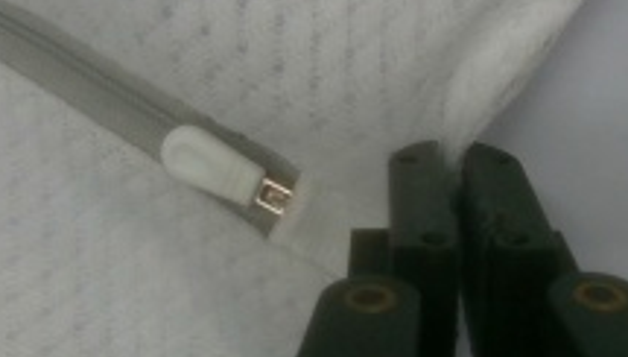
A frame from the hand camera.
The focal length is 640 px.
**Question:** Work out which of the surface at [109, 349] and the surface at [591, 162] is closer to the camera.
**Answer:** The surface at [591, 162]

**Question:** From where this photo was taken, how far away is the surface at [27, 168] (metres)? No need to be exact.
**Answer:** 0.15 m

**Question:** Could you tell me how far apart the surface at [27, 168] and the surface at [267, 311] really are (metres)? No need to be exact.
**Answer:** 0.06 m

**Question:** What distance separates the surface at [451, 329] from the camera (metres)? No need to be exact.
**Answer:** 0.08 m

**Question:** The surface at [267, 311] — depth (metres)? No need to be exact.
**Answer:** 0.13 m

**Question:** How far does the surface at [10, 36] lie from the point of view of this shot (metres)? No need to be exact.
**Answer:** 0.15 m

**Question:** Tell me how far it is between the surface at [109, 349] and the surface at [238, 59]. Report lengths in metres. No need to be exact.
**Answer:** 0.07 m

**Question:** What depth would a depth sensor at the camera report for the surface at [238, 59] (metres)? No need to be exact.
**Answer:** 0.13 m

